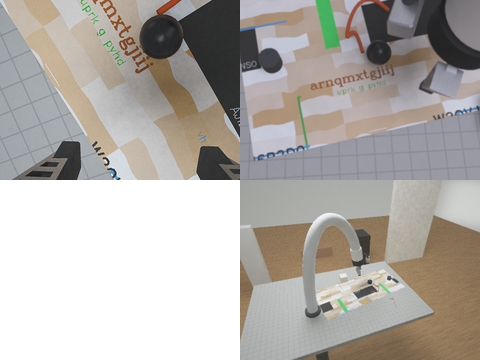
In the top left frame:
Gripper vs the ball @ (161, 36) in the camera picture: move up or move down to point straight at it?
up
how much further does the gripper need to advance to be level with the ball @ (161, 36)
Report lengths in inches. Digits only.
2.3
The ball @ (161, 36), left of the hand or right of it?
right
